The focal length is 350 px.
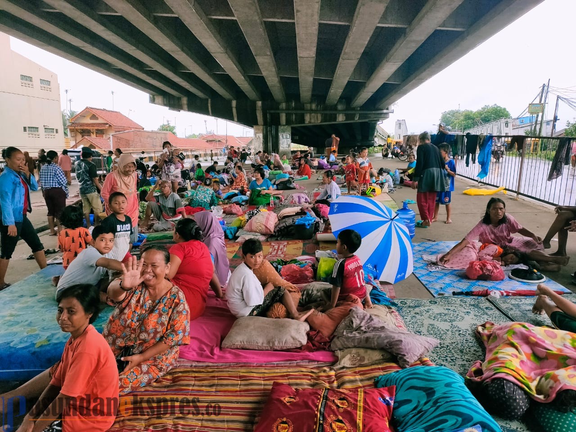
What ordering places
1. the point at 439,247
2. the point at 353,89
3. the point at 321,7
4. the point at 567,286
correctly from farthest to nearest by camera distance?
the point at 353,89 > the point at 321,7 > the point at 439,247 > the point at 567,286

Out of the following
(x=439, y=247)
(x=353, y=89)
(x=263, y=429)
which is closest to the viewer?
(x=263, y=429)

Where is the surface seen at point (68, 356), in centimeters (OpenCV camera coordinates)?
(-133, 85, 210)

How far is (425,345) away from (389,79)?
1424 cm

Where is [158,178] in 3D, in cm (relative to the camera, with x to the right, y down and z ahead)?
(-441, -128, 1180)

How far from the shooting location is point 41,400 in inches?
85.7

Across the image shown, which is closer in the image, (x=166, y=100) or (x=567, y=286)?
(x=567, y=286)

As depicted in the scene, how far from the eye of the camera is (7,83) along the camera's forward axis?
2314cm

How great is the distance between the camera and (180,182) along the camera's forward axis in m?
11.1

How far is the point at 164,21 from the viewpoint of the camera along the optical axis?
371 inches

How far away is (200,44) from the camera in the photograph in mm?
12016

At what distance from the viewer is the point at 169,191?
306 inches

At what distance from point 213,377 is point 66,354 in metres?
1.07

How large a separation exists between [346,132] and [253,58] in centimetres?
2077

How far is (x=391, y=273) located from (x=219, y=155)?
37190 millimetres

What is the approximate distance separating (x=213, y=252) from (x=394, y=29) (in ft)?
30.3

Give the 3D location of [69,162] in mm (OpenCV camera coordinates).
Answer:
(-7287, -1782, 11609)

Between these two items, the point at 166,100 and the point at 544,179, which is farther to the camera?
the point at 166,100

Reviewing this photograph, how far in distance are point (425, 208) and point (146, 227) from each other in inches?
240

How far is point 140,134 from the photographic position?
2981 cm

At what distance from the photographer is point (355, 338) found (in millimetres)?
2943

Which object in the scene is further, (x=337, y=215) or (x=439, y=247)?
(x=439, y=247)

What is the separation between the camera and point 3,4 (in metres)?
7.34
